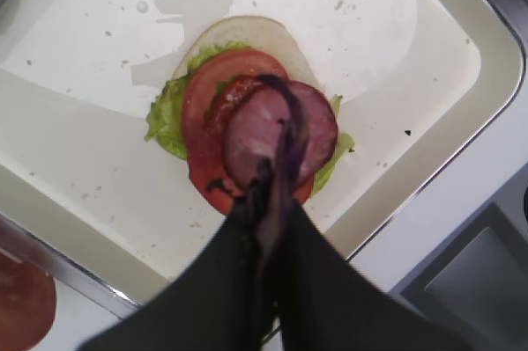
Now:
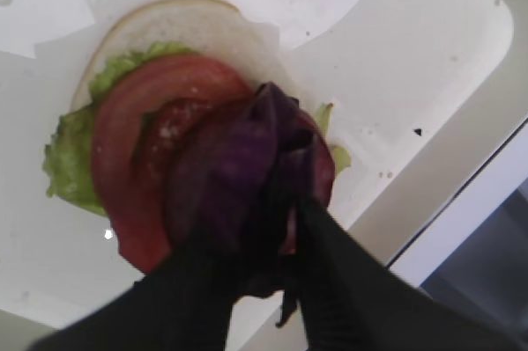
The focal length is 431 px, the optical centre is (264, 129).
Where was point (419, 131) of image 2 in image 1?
[408, 132]
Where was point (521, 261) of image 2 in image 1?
[514, 288]
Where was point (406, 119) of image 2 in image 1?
[400, 122]
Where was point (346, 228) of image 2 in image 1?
[350, 205]
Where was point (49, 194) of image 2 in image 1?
[148, 137]
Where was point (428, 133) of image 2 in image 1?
[416, 134]
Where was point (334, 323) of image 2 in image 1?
on the gripper
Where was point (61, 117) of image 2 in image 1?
[167, 81]
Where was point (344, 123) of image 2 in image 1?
[352, 118]
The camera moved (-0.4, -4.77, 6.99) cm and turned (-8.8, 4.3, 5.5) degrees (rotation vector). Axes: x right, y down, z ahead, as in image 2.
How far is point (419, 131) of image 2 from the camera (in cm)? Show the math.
Match in image 1: (408, 132)
Lens distortion: small
Without the rotation = (408, 132) rotated by (8.8, -4.3, -5.5) degrees = (371, 54)
Disparity in y = 54 - 131 = -77 px
Pixels from centre = 54 - 129 = -75 px
Depth = (focal length * move down - pixels from centre * move ahead) / disparity = (431 * (-4.77) - (-75) * 6.99) / (-77) = (-2055.87 - (-524.25)) / (-77) = -1531.62 / (-77) = 19.9 cm
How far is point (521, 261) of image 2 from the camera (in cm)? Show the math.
Match in image 1: (514, 288)
Lens distortion: small
Without the rotation = (514, 288) rotated by (8.8, -4.3, -5.5) degrees = (474, 191)
Disparity in y = 191 - 261 = -70 px
Pixels from centre = 191 - 129 = 62 px
Depth = (focal length * move down - pixels from centre * move ahead) / disparity = (431 * (-4.77) - 62 * 6.99) / (-70) = (-2055.87 - 433.38) / (-70) = -2489.25 / (-70) = 35.6 cm
